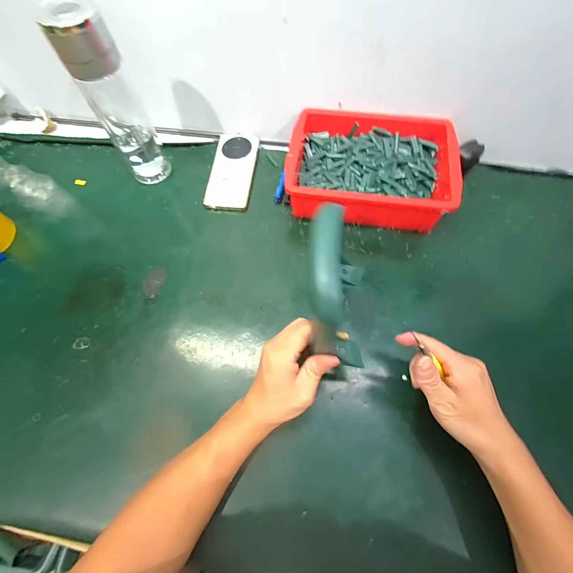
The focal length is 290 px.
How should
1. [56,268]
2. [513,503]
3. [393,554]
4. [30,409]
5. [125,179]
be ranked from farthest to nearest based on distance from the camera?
[125,179]
[56,268]
[30,409]
[393,554]
[513,503]

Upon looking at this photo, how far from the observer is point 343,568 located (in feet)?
0.971

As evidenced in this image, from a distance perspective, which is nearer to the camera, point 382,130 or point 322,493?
point 322,493

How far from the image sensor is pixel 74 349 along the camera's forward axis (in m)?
0.399

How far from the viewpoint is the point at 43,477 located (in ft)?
1.099

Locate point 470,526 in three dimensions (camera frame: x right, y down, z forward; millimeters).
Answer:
(193, 253, 312)

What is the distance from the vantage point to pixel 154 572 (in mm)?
248

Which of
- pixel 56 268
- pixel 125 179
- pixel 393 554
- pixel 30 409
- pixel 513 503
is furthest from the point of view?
pixel 125 179

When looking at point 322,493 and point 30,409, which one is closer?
point 322,493

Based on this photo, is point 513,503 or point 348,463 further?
point 348,463

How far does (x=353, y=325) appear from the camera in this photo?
1.355ft

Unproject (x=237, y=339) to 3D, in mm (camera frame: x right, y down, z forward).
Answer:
(-69, 75, 403)

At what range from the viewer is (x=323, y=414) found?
0.363 metres

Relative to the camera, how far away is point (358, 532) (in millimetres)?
311

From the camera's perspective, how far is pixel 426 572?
297 mm

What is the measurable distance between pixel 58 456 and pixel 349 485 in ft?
1.136

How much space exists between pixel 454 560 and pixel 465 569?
1.0 centimetres

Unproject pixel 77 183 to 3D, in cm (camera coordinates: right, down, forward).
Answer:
(-38.8, -19.0, 52.9)

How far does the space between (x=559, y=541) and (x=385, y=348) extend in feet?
0.714

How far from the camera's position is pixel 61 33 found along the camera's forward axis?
1.073 feet

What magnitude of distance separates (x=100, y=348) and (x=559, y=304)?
0.649m

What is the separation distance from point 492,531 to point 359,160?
514mm

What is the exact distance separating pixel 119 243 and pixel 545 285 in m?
0.659
